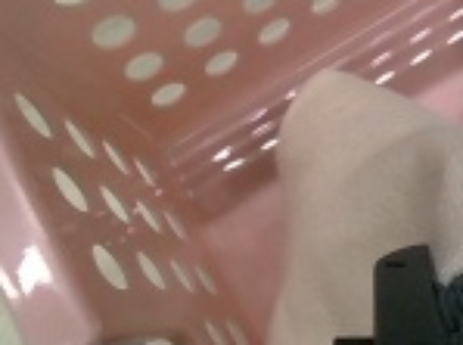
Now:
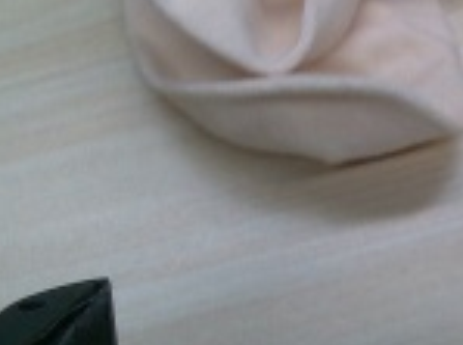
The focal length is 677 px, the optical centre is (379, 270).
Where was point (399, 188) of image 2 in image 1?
out of view
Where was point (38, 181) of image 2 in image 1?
out of view
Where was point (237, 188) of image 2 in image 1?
out of view
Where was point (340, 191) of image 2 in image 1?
out of view
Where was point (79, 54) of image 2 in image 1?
out of view
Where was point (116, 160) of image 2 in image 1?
out of view
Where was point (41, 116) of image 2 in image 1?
out of view
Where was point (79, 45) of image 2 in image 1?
out of view
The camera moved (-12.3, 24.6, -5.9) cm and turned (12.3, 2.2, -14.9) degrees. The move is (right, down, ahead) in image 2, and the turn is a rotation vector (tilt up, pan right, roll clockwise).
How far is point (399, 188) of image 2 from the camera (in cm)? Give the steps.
Same point in image 1: out of view, so can't triangulate
Depth ≈ 17.0 cm
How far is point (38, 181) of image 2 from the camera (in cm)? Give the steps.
Same point in image 1: out of view, so can't triangulate
Depth ≈ 16.4 cm
